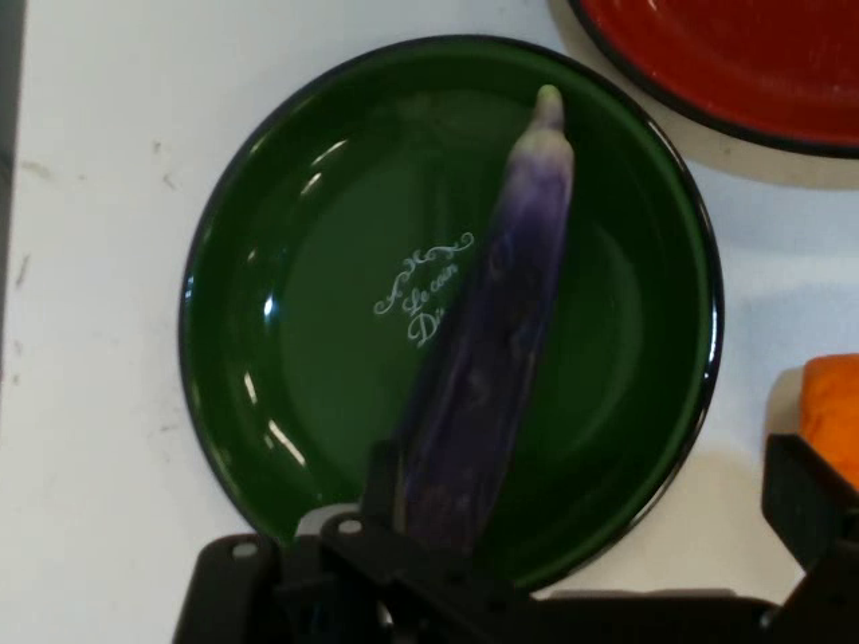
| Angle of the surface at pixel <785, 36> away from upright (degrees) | 86 |
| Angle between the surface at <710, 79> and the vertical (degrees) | 50 |
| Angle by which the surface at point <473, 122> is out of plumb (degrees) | 66 |
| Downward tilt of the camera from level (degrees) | 69 |
